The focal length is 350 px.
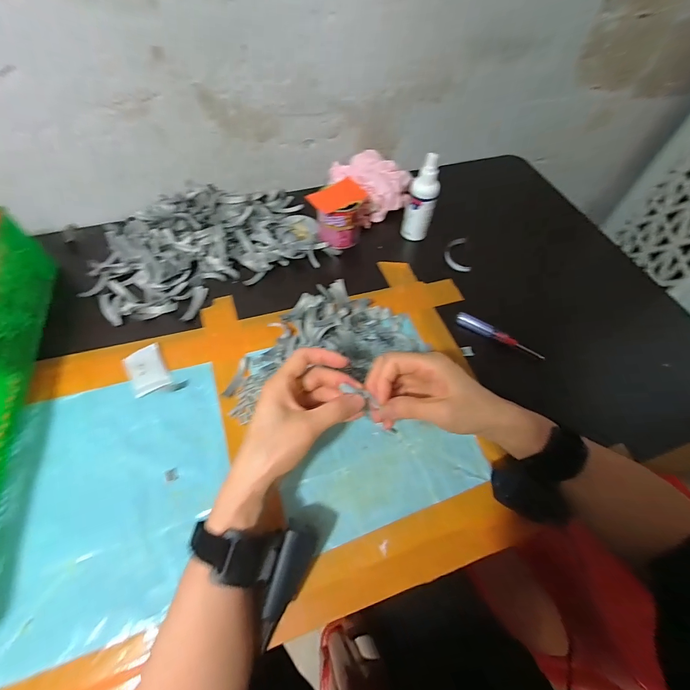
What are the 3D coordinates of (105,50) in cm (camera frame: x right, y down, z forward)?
(-28.0, -34.4, 40.5)

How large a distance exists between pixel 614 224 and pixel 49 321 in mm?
1129

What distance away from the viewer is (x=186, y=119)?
19.16 inches

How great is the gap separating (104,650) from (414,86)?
31.12 inches

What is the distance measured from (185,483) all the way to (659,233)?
942 millimetres

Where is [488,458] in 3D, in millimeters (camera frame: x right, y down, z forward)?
(158, 126, 382)

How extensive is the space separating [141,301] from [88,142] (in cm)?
22.3

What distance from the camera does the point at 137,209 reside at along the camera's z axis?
0.549m

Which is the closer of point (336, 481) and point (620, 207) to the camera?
point (336, 481)

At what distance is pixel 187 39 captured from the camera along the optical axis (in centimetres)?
41.8

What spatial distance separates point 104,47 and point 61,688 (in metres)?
0.629

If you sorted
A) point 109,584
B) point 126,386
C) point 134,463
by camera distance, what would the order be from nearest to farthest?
1. point 109,584
2. point 134,463
3. point 126,386

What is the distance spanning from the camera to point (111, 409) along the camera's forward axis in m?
0.388

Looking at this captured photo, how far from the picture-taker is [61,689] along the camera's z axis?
0.268m

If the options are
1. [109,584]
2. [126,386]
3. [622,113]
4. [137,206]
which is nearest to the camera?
[109,584]

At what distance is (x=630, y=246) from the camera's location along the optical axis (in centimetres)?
78.1

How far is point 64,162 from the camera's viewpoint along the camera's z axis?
0.468m

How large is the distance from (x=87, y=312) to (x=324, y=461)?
369mm

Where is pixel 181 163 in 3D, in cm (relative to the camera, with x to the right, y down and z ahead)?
(-25.0, -27.6, 52.9)

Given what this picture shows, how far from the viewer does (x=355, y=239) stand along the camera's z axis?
542 mm

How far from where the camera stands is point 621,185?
0.825 metres

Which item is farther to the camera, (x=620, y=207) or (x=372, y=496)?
(x=620, y=207)

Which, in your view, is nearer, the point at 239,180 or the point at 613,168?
the point at 239,180
